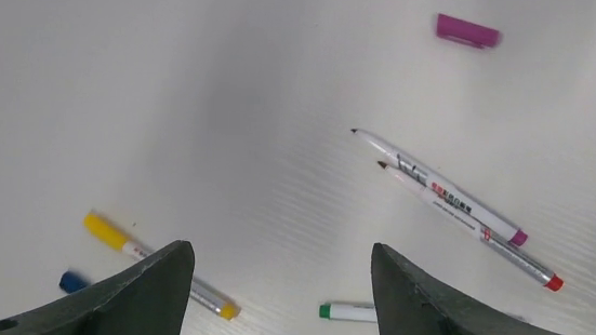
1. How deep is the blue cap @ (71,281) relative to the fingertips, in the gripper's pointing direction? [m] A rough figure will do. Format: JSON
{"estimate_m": 0.08}
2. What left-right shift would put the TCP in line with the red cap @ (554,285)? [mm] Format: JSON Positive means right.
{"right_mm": 153}
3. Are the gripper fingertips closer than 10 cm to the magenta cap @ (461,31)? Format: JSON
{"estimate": false}
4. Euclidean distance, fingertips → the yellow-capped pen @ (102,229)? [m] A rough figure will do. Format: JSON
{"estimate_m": 0.23}
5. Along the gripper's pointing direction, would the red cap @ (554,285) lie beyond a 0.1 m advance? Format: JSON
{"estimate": false}
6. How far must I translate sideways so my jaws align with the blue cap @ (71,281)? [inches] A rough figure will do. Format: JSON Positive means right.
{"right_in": -7}
